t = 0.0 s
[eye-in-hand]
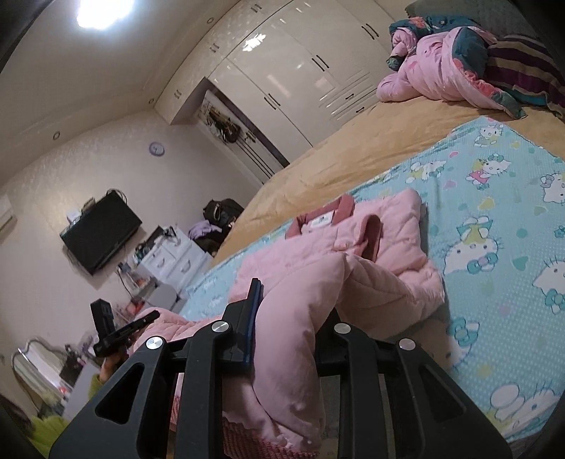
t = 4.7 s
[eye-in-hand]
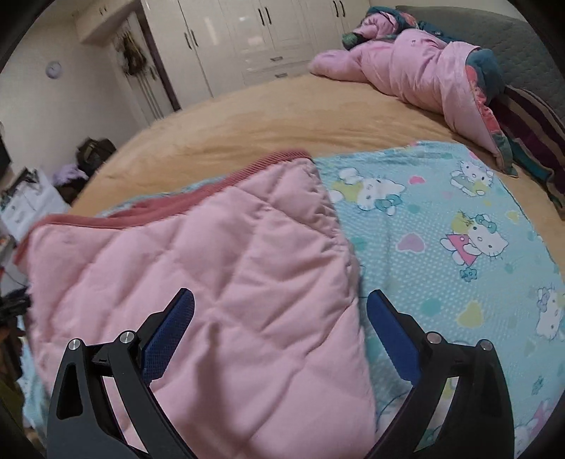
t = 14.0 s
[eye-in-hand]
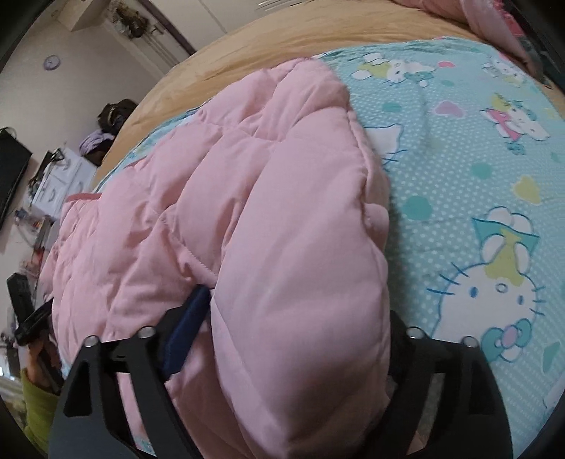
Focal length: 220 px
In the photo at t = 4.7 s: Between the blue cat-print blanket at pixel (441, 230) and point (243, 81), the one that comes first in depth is the blue cat-print blanket at pixel (441, 230).
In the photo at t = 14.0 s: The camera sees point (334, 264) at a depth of 60 mm.
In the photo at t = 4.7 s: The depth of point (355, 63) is 773 mm.
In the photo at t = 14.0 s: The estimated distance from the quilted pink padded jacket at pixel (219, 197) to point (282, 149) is 35 mm.
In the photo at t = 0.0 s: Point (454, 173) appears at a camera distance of 354 mm.
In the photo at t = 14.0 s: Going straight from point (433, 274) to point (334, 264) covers 101 mm.
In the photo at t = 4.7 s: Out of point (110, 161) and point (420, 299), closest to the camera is point (420, 299).
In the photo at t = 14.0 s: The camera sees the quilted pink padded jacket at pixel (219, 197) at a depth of 94 mm.
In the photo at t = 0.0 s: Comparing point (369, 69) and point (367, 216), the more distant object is point (369, 69).
